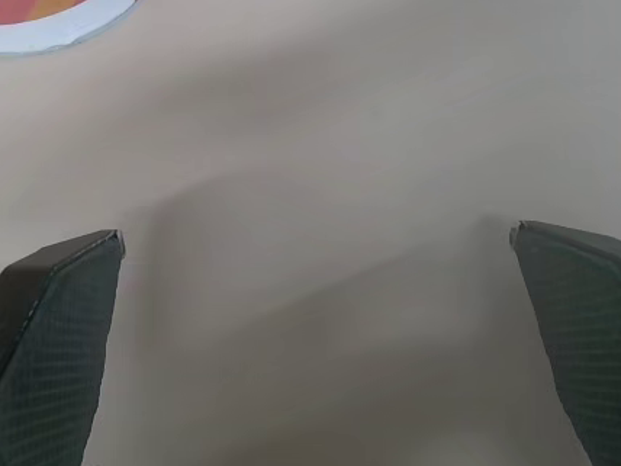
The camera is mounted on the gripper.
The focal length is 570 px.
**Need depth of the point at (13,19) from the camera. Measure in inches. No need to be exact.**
5 inches.

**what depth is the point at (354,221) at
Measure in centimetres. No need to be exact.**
12 centimetres.

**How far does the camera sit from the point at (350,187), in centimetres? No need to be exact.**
12 centimetres.

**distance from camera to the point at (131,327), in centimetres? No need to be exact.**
10 centimetres.

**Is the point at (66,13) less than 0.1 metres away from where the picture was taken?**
No.

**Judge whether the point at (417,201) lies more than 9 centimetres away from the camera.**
Yes.

